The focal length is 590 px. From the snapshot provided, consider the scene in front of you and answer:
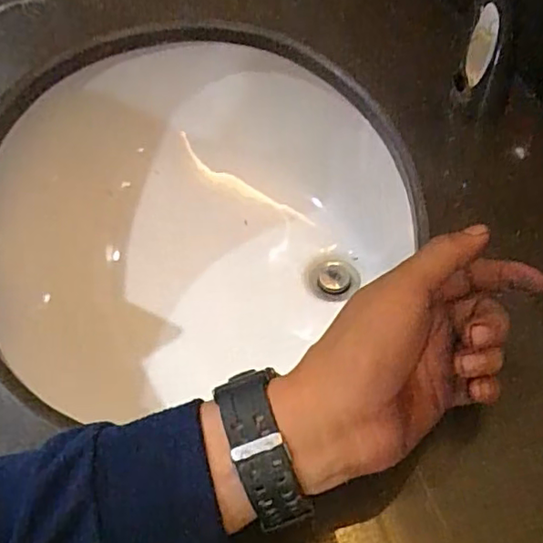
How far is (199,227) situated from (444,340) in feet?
1.372

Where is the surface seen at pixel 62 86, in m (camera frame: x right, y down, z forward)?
(-0.200, -0.179, 0.603)

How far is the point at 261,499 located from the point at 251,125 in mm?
490

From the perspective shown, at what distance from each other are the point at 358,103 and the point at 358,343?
36.8cm

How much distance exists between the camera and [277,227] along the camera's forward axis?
2.202 ft

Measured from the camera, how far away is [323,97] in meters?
0.594

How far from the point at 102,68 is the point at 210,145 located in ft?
0.441

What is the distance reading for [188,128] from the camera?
0.697m

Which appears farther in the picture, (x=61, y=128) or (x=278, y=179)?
(x=278, y=179)

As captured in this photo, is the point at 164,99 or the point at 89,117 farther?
the point at 164,99

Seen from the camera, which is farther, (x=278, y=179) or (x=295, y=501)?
(x=278, y=179)

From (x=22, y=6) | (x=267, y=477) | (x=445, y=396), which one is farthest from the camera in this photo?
(x=22, y=6)

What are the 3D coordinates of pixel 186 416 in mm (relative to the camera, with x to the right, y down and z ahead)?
(-38, 67, 274)

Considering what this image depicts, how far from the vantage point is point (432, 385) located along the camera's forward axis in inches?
12.11

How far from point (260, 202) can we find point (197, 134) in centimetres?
10.6

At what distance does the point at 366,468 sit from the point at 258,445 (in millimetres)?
55

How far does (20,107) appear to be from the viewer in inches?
23.11

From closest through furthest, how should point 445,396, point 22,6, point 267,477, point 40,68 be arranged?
point 267,477 → point 445,396 → point 40,68 → point 22,6

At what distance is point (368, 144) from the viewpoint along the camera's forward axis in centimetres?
59.5

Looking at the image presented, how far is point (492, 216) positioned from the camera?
0.596m

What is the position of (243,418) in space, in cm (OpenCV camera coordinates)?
(-1.2, 6.6, 26.2)

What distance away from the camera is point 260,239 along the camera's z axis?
668mm

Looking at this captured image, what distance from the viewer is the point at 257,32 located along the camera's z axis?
1.971 ft
